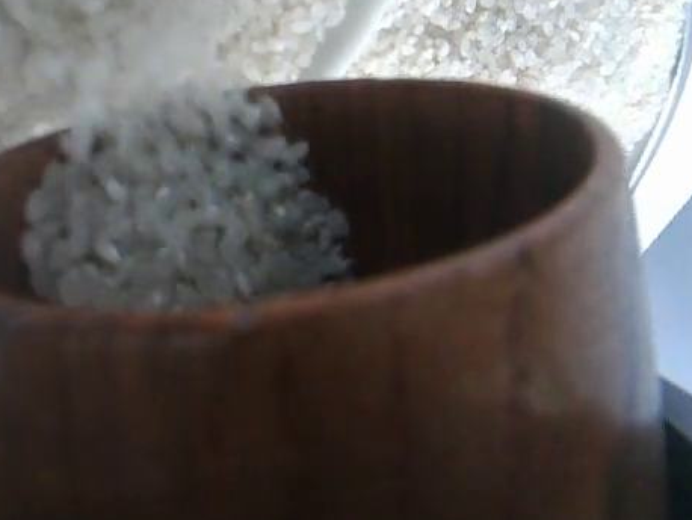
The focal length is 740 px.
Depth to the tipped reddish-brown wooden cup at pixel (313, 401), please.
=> Relative to the camera, the tipped reddish-brown wooden cup at pixel (313, 401) sits at a depth of 60 mm.
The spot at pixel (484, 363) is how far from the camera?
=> The estimated depth of the spot at pixel (484, 363) from the camera is 64 mm.
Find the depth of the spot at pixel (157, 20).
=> The range from the camera to the spot at pixel (157, 20) is 118 mm.
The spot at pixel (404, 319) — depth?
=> In this image, the depth of the spot at pixel (404, 319) is roughly 60 mm.
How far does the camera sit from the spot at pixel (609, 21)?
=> The camera is separated from the spot at pixel (609, 21) by 226 mm.
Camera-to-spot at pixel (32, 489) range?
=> The z-distance from the camera to the spot at pixel (32, 489) is 64 mm.
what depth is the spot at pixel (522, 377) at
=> The camera is separated from the spot at pixel (522, 377) by 66 mm.
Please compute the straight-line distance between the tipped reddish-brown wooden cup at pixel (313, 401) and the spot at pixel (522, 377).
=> The tipped reddish-brown wooden cup at pixel (313, 401) and the spot at pixel (522, 377) are 19 mm apart.
